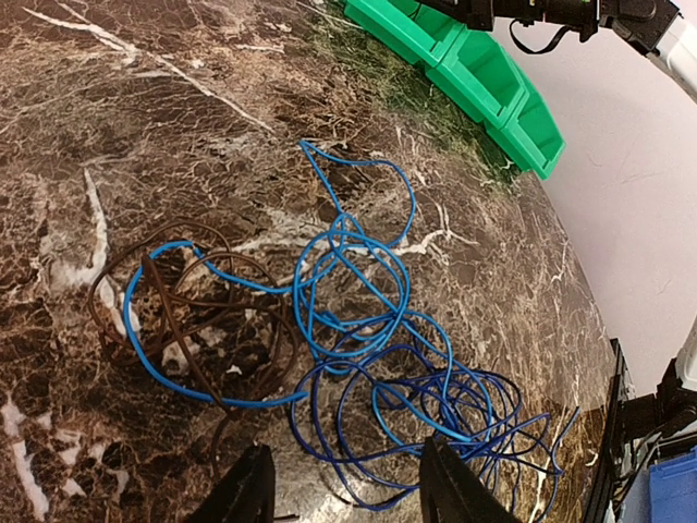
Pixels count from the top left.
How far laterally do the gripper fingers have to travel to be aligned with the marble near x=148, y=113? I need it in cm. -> 9.4cm to the left, roughly.
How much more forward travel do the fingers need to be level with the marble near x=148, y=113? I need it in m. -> 0.105m more.
